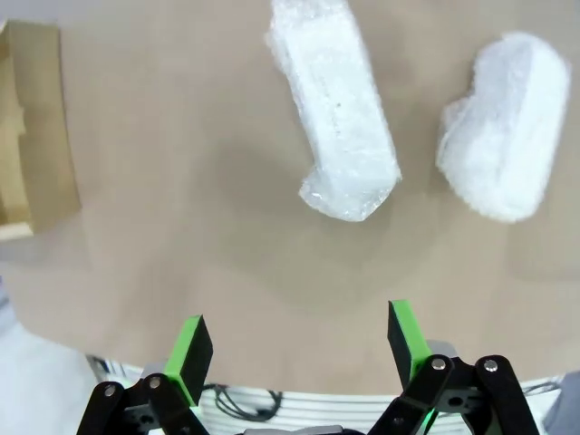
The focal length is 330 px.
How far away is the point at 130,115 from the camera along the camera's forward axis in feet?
1.008

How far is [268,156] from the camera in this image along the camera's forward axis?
306 millimetres

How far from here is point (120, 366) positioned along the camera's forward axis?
0.616 metres

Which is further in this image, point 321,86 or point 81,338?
point 81,338

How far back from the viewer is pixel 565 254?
29.7cm

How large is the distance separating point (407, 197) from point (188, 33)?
269mm

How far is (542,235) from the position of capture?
29.4cm

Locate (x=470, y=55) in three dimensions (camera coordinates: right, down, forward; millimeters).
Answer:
(170, -158, 253)

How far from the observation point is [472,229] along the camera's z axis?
304mm

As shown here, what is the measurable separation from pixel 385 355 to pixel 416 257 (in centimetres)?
13.2

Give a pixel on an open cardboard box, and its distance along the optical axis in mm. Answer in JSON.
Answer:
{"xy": [36, 136], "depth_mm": 268}

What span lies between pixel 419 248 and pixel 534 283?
0.165 m

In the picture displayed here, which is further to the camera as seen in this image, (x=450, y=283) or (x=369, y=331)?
(x=369, y=331)

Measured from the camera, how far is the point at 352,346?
36.3cm

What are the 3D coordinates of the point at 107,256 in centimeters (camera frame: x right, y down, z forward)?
(-23.1, 4.2, 36.4)

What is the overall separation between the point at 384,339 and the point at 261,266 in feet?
0.544

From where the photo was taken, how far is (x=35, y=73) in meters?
0.254

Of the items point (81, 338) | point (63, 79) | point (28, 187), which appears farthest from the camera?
point (81, 338)
